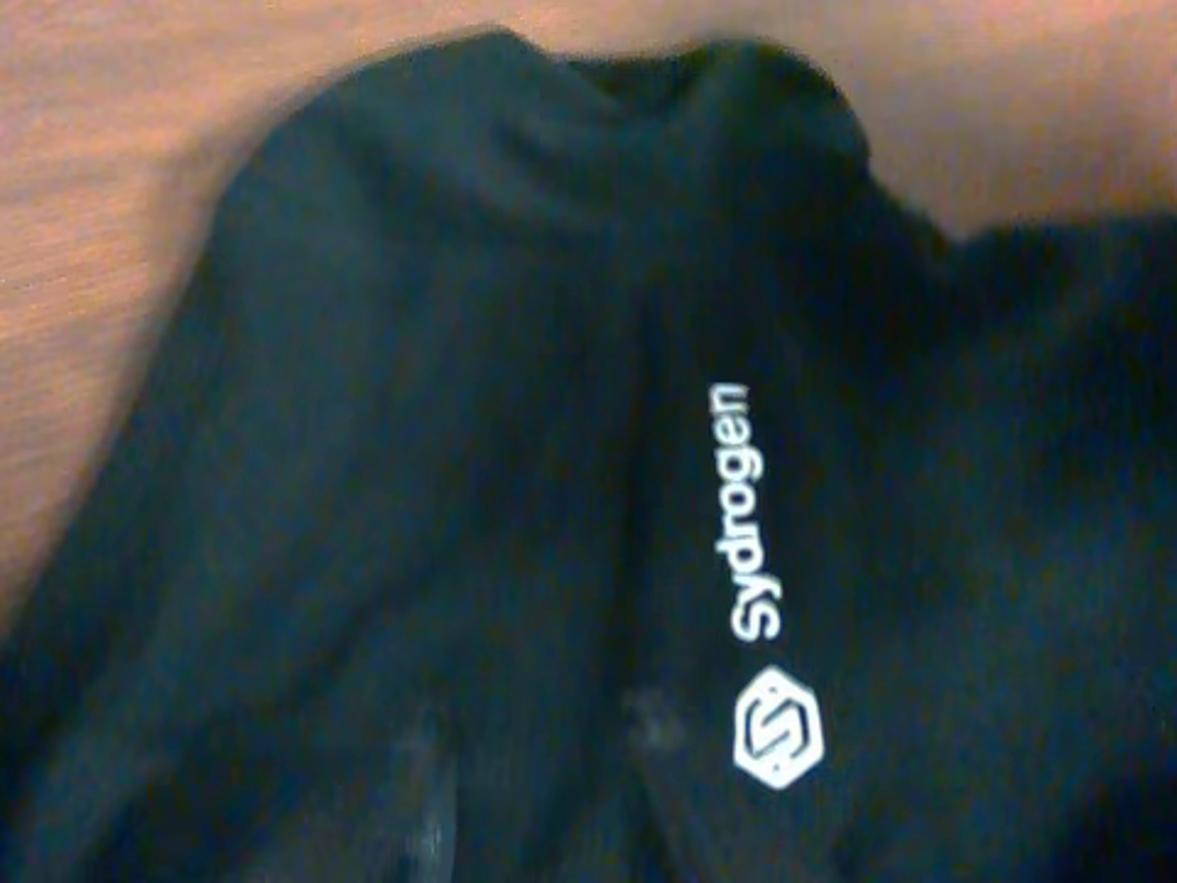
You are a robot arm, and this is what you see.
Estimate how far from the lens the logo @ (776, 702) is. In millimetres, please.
It's 181 mm away.

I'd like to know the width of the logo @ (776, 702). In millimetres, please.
About 19 mm across.

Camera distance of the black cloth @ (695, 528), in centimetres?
19 cm, roughly.

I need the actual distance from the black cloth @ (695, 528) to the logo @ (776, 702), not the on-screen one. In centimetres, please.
My estimate is 4 cm.

